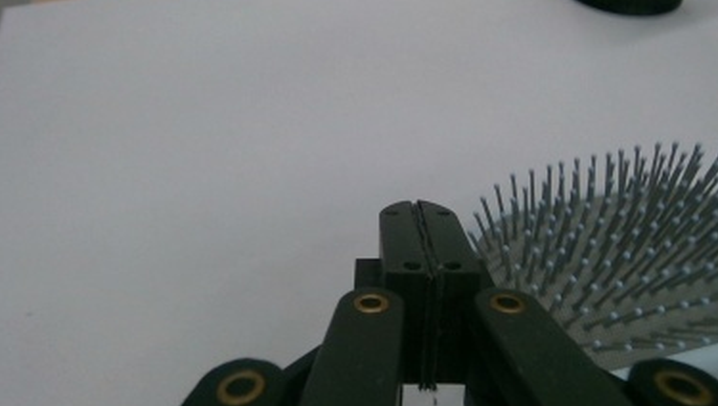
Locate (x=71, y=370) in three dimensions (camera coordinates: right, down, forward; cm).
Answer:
(-9.6, 5.6, 13.9)

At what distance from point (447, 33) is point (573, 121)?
0.112m

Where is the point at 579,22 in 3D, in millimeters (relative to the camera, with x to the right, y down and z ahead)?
(158, -130, 294)

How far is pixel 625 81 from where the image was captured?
0.802 ft

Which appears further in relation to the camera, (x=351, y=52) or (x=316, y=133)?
(x=351, y=52)

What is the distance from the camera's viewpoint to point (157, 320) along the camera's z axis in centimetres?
15.1

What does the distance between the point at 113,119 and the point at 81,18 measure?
0.139 meters

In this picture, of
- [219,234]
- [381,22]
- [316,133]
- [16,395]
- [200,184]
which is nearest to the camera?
[16,395]

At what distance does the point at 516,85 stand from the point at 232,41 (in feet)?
0.613

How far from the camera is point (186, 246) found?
0.172 m

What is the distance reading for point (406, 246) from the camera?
0.089m

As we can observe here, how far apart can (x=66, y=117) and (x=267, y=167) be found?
124mm

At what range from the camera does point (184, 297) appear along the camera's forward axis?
0.157m

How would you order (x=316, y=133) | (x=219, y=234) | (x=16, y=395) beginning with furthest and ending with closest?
(x=316, y=133) > (x=219, y=234) > (x=16, y=395)

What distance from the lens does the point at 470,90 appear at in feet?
0.790

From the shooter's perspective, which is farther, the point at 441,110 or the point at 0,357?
the point at 441,110

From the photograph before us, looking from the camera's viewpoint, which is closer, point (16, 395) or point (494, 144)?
point (16, 395)

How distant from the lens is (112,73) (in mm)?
261

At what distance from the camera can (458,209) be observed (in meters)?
0.182

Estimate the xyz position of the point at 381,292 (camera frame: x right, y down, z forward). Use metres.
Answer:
(0.004, 0.016, 0.074)

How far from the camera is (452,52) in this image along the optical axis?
27.0 cm

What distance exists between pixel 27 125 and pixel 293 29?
16.8cm

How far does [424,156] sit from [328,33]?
13.6 cm
